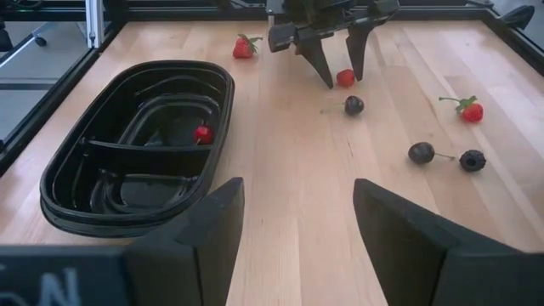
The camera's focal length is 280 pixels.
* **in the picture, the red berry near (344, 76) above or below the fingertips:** above
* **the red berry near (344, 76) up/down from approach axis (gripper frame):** 0.019 m up
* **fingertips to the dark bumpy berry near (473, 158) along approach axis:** 0.181 m
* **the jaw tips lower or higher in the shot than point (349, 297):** higher
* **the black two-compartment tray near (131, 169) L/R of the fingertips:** left
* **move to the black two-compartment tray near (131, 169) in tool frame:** 0.162 m left, then 0.063 m down, then 0.173 m forward
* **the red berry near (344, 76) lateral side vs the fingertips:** right
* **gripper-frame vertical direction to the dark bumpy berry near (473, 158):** down
